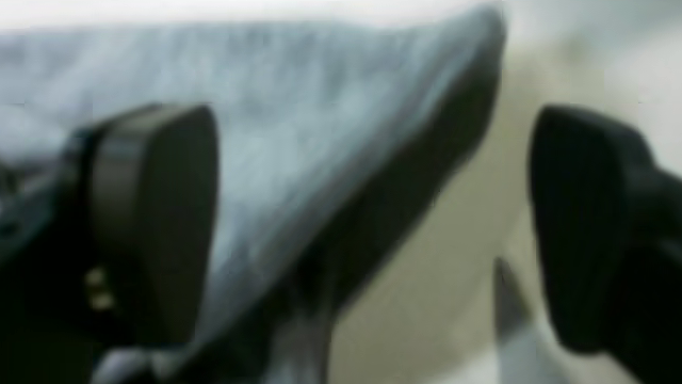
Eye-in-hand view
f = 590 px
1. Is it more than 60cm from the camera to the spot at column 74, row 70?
Nope.
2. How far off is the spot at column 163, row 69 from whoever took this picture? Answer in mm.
224mm or so.
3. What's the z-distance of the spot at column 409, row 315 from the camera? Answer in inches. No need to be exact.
Looks like 7in.
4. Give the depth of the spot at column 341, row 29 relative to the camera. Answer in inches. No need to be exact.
I'd estimate 7in.
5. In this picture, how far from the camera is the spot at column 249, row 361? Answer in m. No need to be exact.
Approximately 0.19m.
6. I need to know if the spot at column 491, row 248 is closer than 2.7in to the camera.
Nope.
